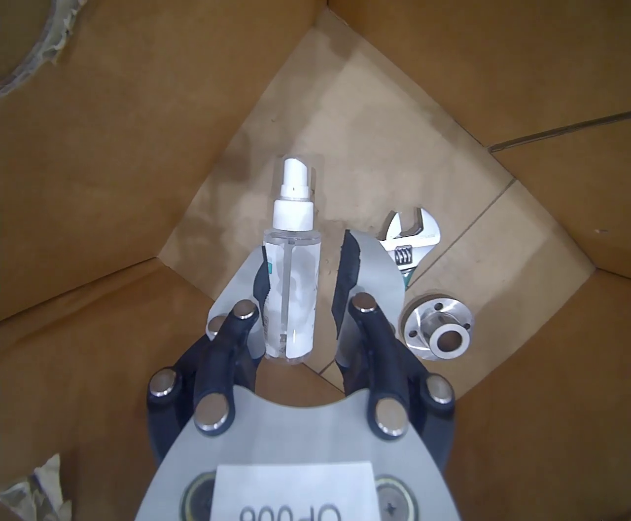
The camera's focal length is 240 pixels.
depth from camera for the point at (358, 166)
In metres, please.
0.168 m
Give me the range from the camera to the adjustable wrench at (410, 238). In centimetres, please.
16.9 cm
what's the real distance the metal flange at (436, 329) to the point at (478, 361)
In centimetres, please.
7.2 cm
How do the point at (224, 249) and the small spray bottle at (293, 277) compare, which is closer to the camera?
The small spray bottle at (293, 277)
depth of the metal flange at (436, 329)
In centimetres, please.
16.8 cm
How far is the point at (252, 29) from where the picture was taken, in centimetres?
10.7 cm
